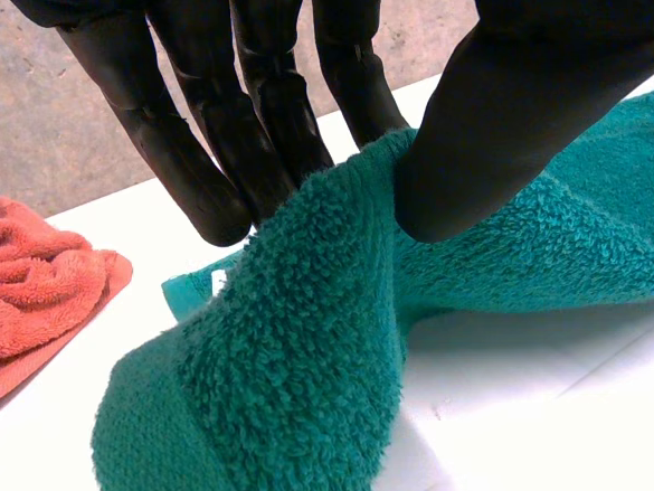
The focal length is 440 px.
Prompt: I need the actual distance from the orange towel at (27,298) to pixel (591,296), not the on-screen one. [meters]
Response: About 0.319m, straight-line.

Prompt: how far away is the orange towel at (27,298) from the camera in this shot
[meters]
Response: That's 0.284m.

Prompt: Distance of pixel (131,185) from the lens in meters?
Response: 0.597m from the camera.

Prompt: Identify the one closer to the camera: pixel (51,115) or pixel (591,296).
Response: Pixel (591,296), it seems.

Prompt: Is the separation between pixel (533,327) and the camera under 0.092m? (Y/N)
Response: N

